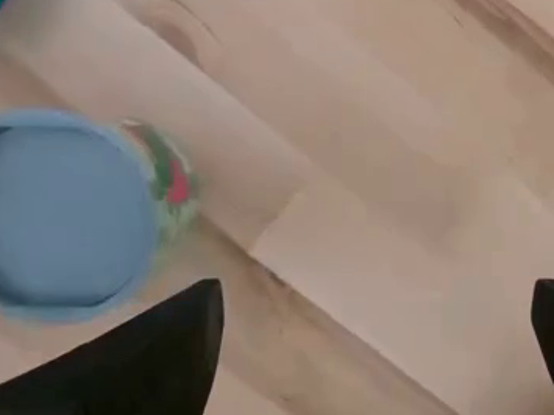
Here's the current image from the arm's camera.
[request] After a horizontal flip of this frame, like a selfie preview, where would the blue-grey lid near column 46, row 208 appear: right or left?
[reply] right
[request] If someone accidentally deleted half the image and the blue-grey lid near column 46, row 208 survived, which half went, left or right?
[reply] right
